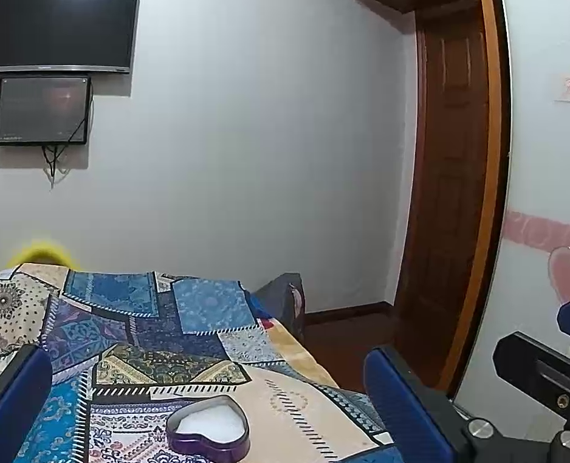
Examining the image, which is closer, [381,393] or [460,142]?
[381,393]

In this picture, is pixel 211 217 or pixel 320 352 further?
pixel 320 352

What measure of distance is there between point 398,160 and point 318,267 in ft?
2.844

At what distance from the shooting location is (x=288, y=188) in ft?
6.307

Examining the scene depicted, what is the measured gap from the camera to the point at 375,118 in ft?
7.016

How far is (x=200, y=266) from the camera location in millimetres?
1759

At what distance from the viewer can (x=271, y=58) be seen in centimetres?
173.5

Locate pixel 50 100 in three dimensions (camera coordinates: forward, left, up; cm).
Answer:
(120.2, 90.1, 53.7)

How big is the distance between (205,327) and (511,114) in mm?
1224

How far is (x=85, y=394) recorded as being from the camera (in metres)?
0.430

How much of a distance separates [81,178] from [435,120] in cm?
196.5

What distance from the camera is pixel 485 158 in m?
1.798

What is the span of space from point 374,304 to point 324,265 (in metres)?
0.563

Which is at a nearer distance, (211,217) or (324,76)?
(211,217)

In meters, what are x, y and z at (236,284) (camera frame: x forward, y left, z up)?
(1.046, 0.137, -0.148)

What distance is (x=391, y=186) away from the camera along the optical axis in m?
2.306

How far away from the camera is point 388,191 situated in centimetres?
229.9
